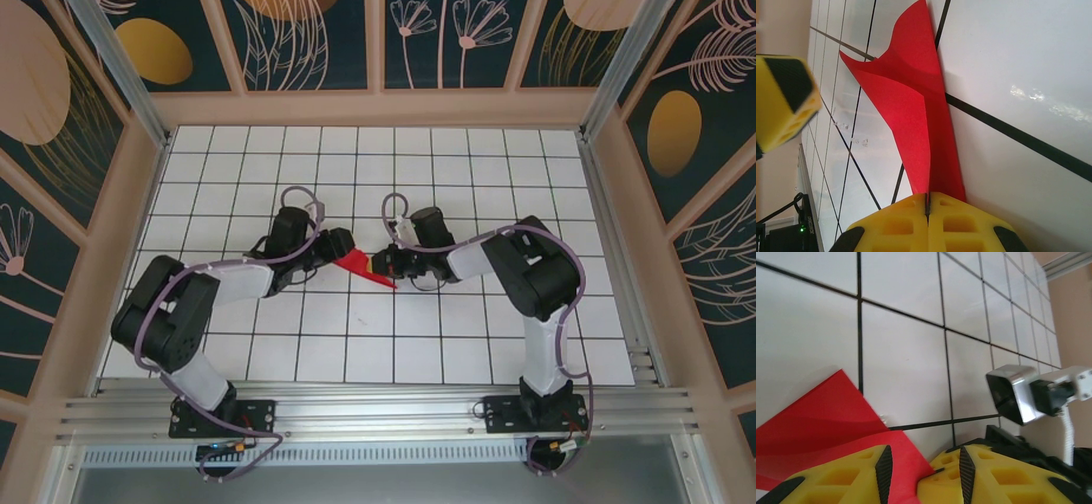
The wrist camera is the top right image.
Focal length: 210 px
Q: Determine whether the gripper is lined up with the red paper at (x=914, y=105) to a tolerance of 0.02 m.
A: no
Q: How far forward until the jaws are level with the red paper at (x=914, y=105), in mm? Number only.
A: 38
